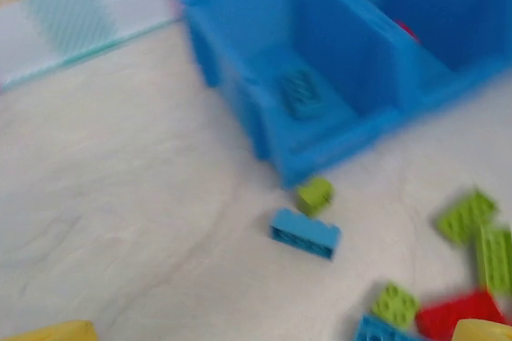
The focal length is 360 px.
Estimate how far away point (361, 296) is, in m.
0.323
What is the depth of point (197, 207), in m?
0.372
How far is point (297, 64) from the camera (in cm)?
47.0
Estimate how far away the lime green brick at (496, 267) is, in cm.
33.8
